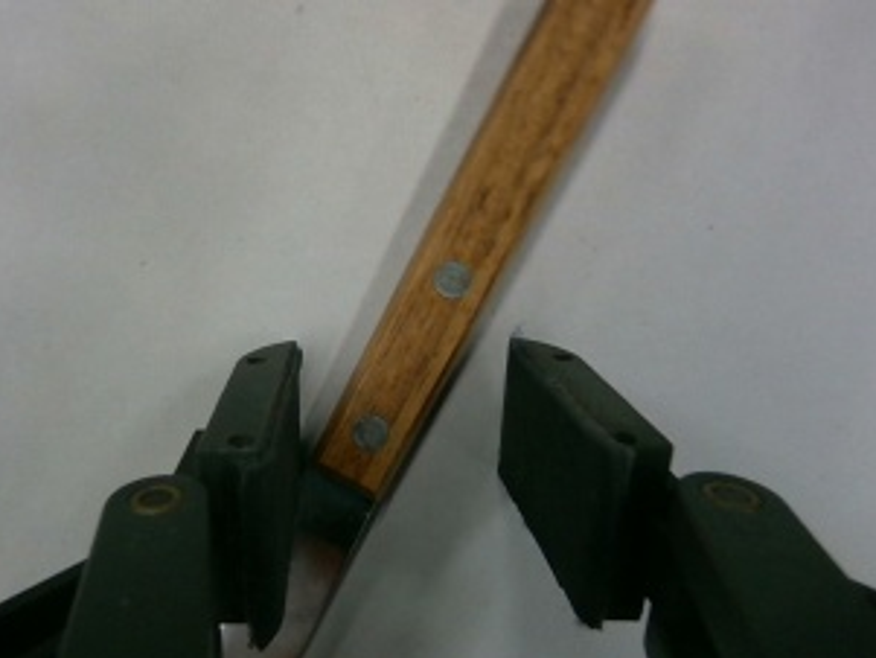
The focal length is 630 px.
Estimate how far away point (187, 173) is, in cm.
11.4
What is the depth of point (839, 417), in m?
0.110
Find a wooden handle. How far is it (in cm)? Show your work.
Pixel: (577, 45)
Endpoints: (437, 208), (513, 250)
Size in pixels = sqrt((513 - 437)^2 + (250 - 208)^2) = 87 px
Actual size ≈ 1.4 cm
Depth = focal length * actual size / size in pixels = 630 * 1.4 / 87 = 10.1 cm
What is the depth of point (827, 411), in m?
0.110
